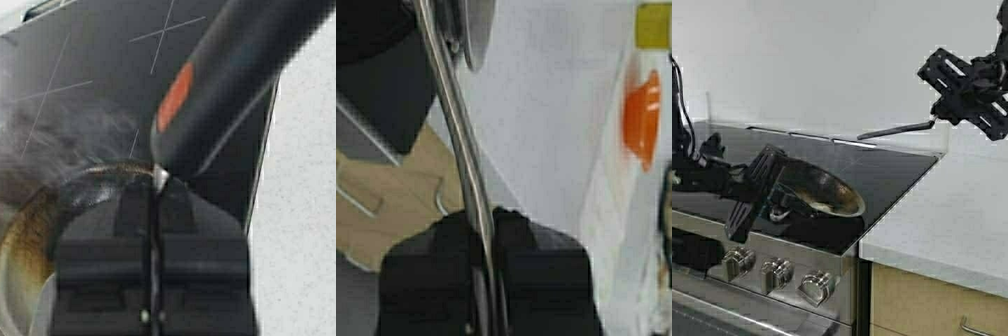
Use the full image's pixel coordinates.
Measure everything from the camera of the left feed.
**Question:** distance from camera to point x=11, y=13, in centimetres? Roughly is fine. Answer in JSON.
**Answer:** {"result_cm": 82}

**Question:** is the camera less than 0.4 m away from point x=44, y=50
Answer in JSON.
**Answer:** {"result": false}

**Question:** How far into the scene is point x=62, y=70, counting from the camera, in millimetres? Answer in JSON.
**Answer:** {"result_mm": 614}

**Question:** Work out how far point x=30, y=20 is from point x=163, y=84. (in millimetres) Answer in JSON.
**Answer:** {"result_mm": 401}

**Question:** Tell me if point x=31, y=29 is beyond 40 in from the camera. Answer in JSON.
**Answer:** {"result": false}

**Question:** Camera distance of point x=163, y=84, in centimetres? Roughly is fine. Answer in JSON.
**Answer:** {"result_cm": 47}

